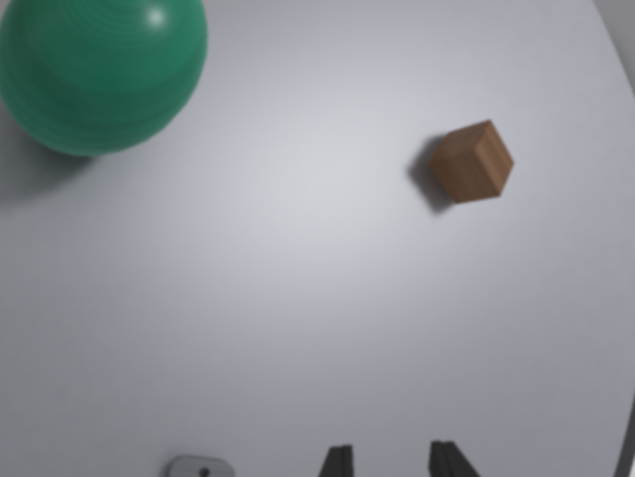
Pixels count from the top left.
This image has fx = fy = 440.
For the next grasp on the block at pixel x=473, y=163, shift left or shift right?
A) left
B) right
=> B)
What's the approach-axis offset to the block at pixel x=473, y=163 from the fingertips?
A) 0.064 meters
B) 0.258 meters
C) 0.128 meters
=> C)
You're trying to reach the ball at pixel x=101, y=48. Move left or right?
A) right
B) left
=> B)
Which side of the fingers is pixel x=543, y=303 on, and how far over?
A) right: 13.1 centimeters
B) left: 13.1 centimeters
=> A)
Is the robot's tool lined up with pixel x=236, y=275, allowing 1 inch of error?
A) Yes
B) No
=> B)
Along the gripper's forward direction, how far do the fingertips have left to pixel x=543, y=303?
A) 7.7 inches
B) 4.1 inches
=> A)
